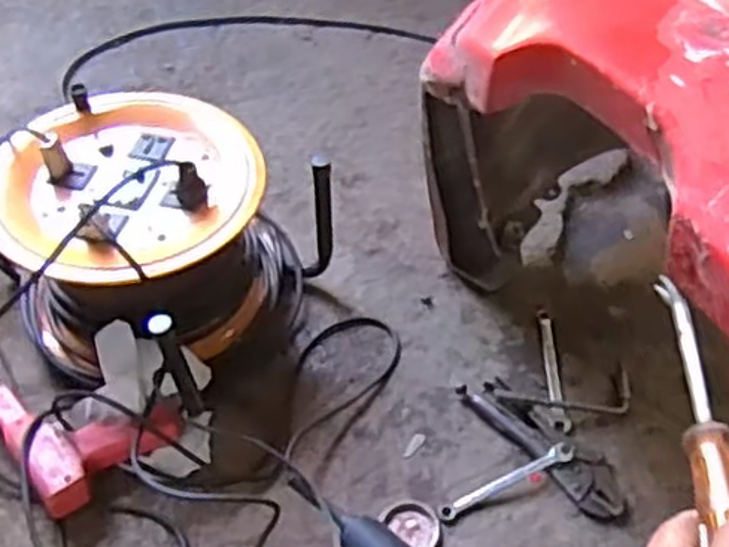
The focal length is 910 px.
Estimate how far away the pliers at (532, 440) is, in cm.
97.7
